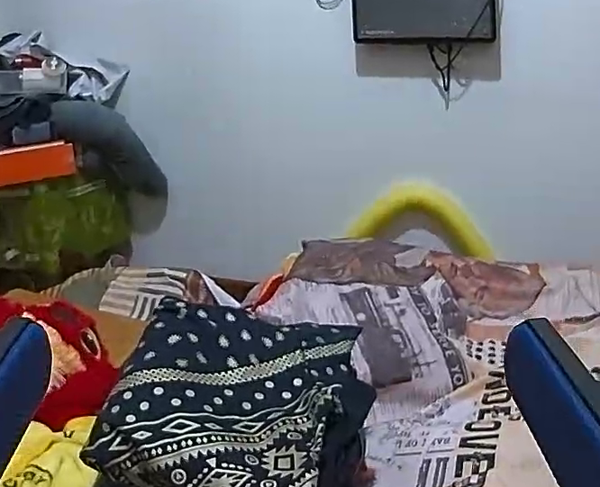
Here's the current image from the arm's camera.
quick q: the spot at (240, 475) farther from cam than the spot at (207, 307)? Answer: no
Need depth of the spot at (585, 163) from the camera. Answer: roughly 4.5 ft
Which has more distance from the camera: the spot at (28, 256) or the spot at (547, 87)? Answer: the spot at (28, 256)
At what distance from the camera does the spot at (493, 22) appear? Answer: roughly 4.2 ft
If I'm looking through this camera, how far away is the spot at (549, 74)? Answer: roughly 4.4 ft
